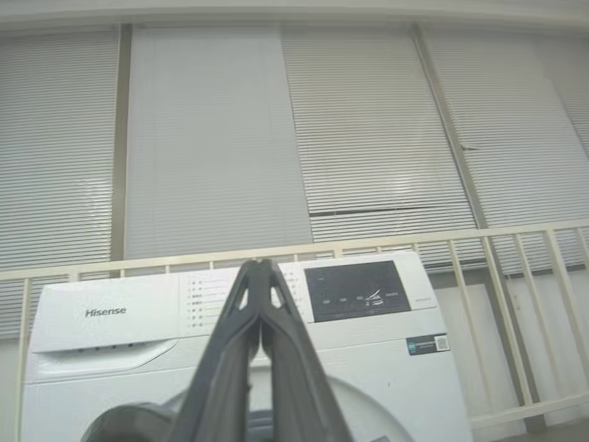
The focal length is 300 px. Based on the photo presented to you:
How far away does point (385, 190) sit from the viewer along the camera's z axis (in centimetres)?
105.0

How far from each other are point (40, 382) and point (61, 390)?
27 mm

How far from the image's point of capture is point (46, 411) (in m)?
0.32

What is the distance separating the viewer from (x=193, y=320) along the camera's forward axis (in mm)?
390

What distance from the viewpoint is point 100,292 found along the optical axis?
38.1 centimetres

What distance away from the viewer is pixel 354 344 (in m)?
0.41

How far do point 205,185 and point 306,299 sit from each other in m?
0.56

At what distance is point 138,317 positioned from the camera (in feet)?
1.24

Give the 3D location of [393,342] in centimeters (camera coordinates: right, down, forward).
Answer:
(13.2, 16.3, 42.6)

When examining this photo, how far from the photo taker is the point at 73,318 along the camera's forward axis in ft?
1.18

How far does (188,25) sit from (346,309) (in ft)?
3.75

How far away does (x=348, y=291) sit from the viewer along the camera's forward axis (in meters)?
0.44

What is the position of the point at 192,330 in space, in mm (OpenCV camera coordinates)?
(-131, 142, 386)

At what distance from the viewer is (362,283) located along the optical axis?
0.45 m

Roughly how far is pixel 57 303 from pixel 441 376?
51.5 centimetres

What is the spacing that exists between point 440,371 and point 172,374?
1.150ft

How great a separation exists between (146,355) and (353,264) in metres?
0.30

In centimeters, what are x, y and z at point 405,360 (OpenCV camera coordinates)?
(14.7, 18.5, 42.2)
